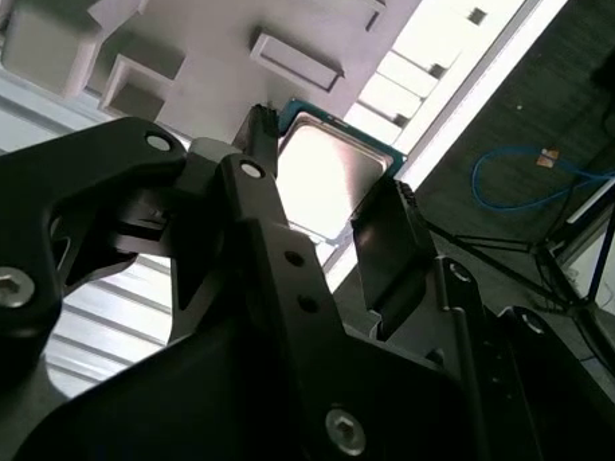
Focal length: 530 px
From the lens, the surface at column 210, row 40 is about 12.5 inches away.
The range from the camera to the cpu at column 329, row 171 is 6.3 inches.
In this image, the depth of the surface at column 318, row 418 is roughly 2.6 inches.
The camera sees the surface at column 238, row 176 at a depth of 4.2 inches.
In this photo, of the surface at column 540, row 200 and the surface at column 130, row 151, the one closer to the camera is the surface at column 130, row 151.
